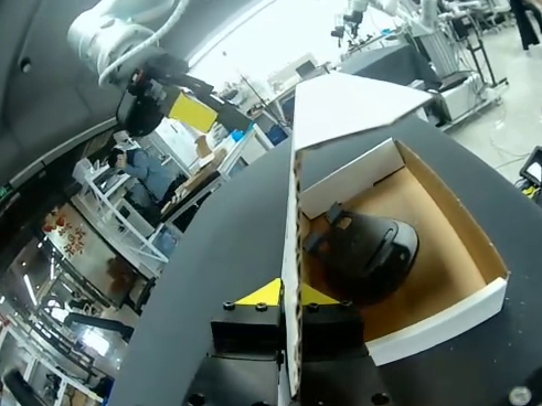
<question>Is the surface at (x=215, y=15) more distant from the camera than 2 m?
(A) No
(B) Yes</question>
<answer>(B) Yes</answer>
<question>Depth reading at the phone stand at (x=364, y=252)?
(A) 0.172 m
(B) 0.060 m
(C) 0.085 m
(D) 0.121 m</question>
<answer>(A) 0.172 m</answer>
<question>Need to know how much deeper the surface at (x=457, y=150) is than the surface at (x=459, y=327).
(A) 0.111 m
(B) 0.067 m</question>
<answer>(A) 0.111 m</answer>
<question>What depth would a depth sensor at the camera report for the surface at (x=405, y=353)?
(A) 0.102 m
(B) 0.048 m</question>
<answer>(A) 0.102 m</answer>
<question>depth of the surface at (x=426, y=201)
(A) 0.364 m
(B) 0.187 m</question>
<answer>(B) 0.187 m</answer>
